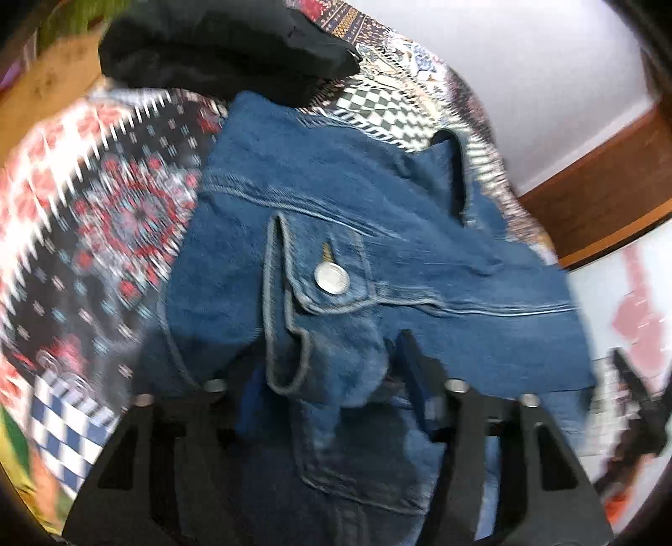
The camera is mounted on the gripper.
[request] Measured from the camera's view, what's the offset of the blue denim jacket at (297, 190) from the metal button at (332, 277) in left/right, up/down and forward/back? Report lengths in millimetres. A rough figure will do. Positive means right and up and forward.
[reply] (-23, 55, 30)
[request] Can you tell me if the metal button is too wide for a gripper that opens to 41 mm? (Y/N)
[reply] N
